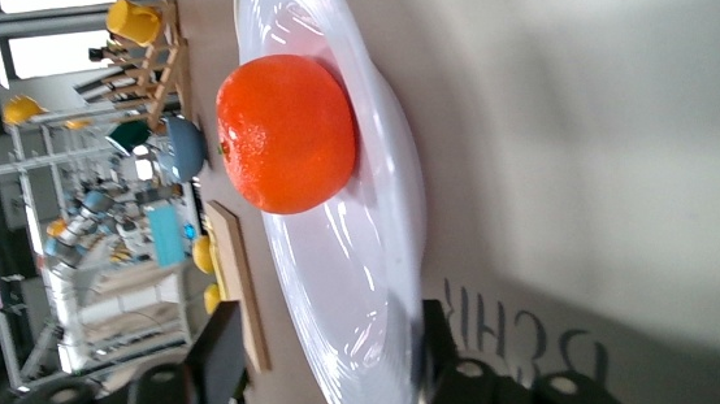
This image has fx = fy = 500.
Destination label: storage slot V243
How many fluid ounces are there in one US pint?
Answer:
16 US fluid ounces
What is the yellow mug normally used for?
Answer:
It is normally used for drinking beverages.
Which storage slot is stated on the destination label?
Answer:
V243
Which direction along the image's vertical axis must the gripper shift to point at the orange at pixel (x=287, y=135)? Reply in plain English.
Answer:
For pointing at the orange at pixel (x=287, y=135), the required shift in the wrist image is up.
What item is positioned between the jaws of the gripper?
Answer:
A white plate
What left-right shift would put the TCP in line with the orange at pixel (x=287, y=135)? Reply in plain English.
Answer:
The arm's lateral step to align the jaws with the orange at pixel (x=287, y=135) is 20 mm to the left.
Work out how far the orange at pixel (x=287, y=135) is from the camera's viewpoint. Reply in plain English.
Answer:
The scene depth at the orange at pixel (x=287, y=135) is 210 mm.
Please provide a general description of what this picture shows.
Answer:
The picture, which appears turned on its side, shows an orange fruit on a glossy white dish near dark gripper jaws, with a wooden rack, a blue bowl and a robot arm in the background.
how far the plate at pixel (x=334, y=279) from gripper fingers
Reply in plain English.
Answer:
Measured at the fingertips, my distance to the plate at pixel (x=334, y=279) is 116 mm.
